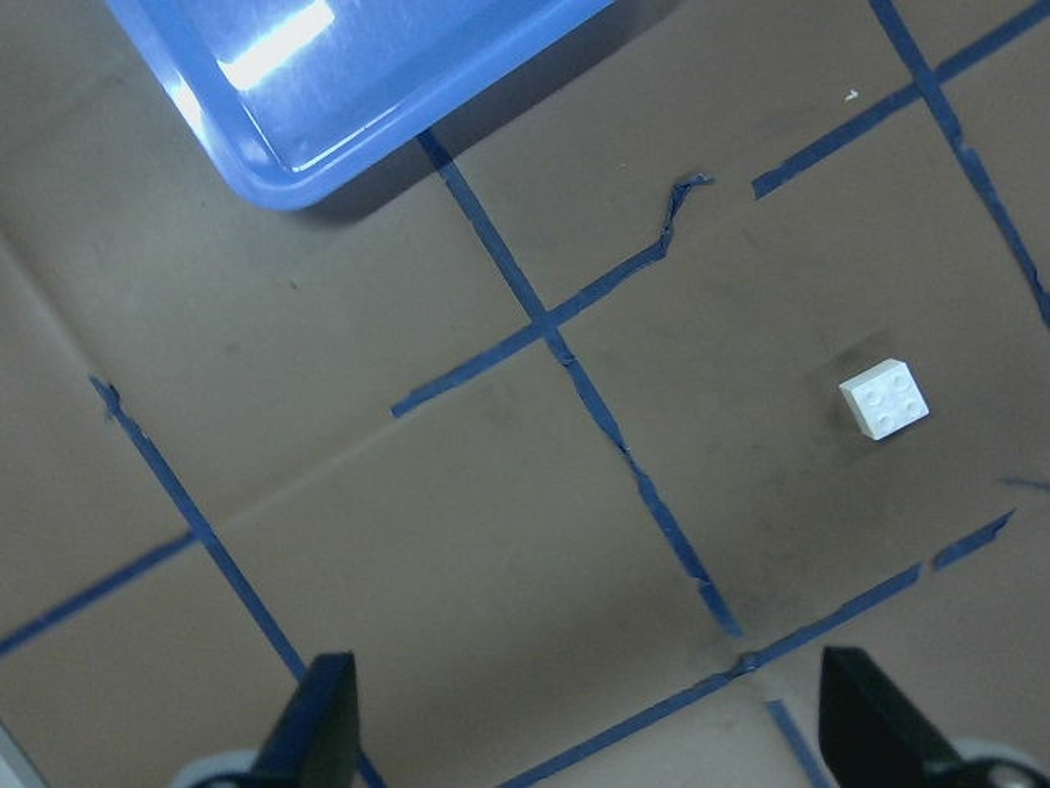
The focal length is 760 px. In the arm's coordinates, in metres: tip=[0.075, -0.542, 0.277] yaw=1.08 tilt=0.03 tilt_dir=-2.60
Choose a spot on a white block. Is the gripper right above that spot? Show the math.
White block: at (883, 398)
Going straight down, the gripper lands at: (563, 448)
Gap right in the image ≈ 0.171 m
Gap up in the image ≈ 0.029 m
Image right, in the arm's axes = (cos(yaw), sin(yaw)) = (cos(1.08), sin(1.08)) = (0.471, 0.882)
Image up, in the arm's axes = (-sin(yaw), cos(yaw)) = (-0.882, 0.471)
Move = gap right * image right + gap up * image up = 0.171 * (0.471, 0.882) + 0.029 * (-0.882, 0.471) = (0.055, 0.164) m
Target = tip + move = (0.075, -0.542) + (0.055, 0.164) = (0.130, -0.378) m
Length of the move = sqrt(0.055^2 + 0.164^2) = 0.173 m
Lined up (within 0.02 m)? 0.173 >= 0.02, so no
